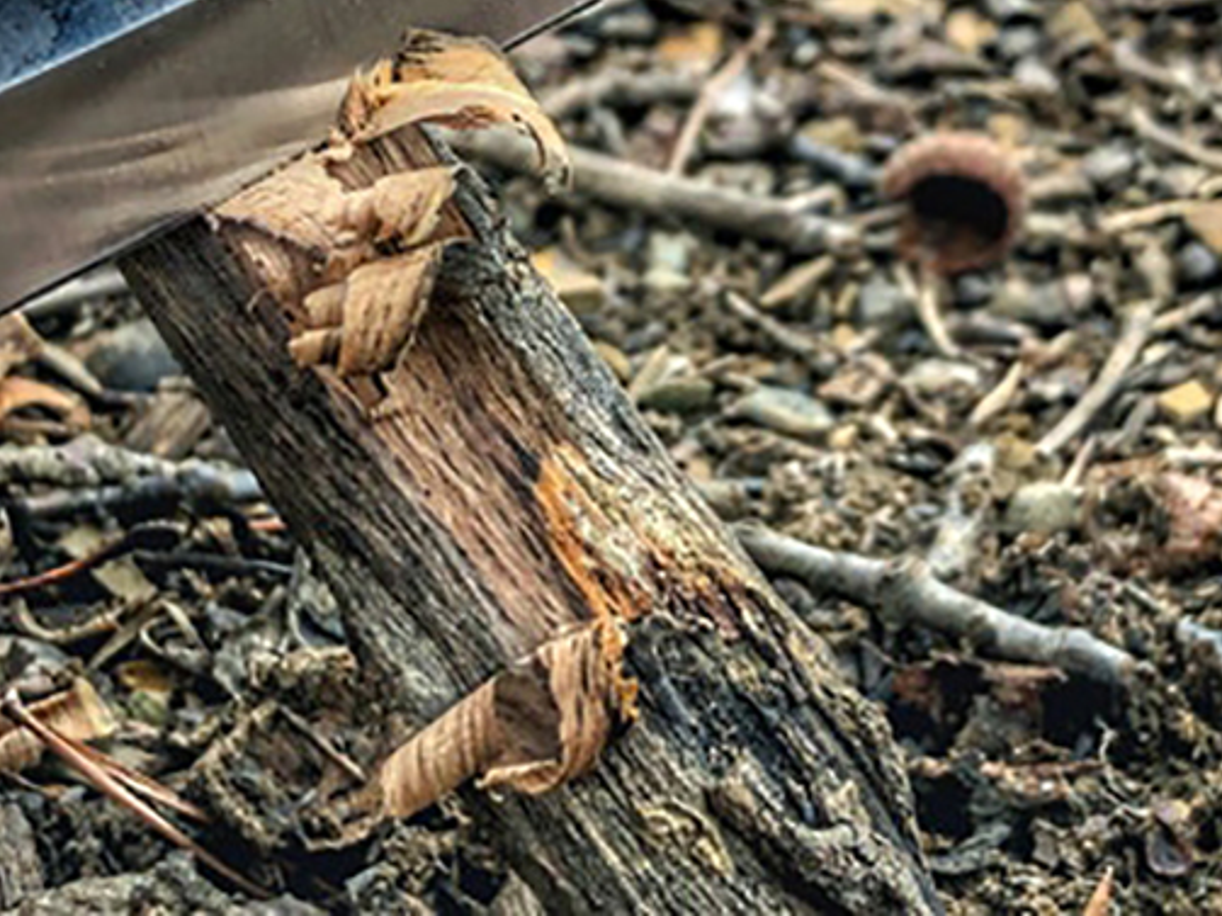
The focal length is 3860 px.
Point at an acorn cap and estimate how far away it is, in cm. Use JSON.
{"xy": [955, 200], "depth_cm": 41.9}
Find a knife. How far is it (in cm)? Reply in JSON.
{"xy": [83, 52], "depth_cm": 28.8}
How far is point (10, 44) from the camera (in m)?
0.288
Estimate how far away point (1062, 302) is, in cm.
41.1
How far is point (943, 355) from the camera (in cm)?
40.4
